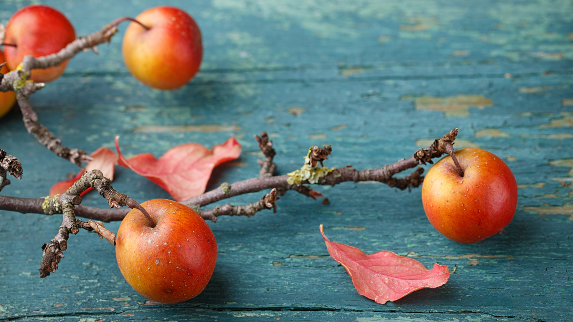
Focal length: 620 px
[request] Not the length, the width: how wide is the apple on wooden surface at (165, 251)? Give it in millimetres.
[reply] 35mm
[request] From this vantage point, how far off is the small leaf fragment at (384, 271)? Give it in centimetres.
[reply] 23.0cm
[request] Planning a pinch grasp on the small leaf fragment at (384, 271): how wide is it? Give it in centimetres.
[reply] 1.9cm
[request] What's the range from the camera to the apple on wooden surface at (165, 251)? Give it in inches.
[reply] 8.0in
